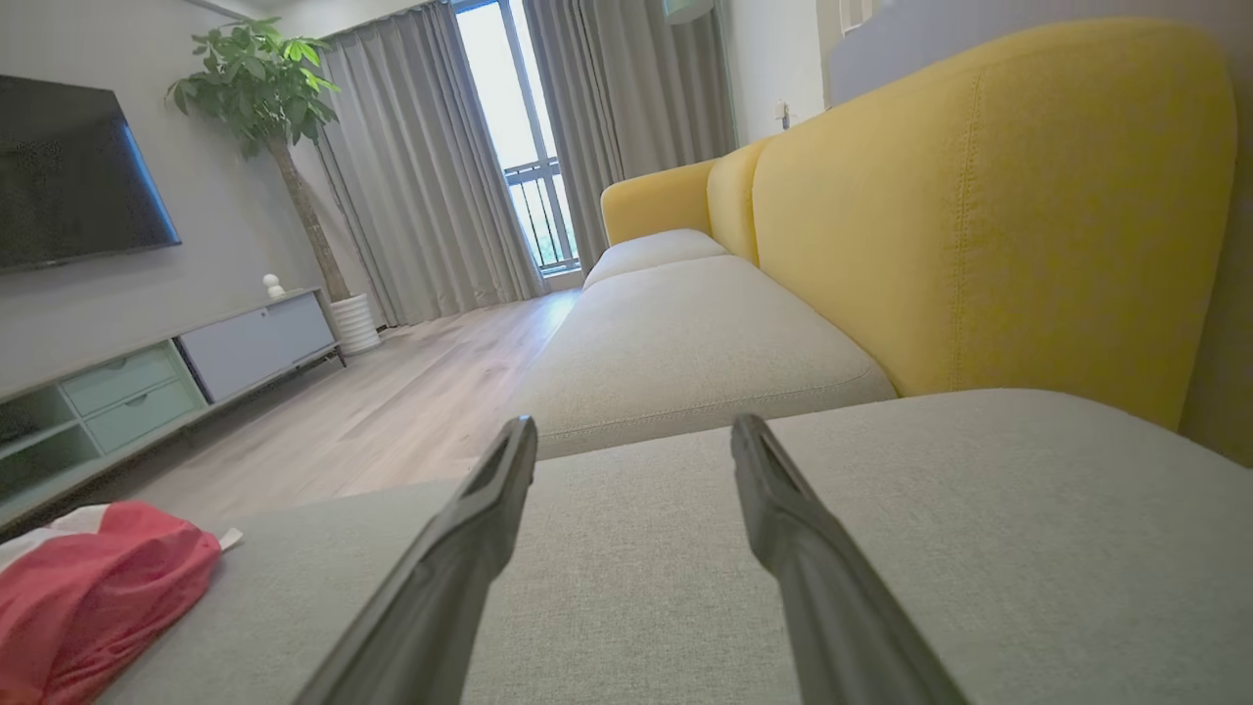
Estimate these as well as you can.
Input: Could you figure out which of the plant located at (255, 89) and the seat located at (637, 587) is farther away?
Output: The plant.
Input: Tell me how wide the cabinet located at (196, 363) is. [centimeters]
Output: About 32.7 cm.
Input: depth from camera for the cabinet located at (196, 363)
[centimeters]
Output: About 196.9 cm.
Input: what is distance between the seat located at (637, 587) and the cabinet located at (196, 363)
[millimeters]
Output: About 2488 mm.
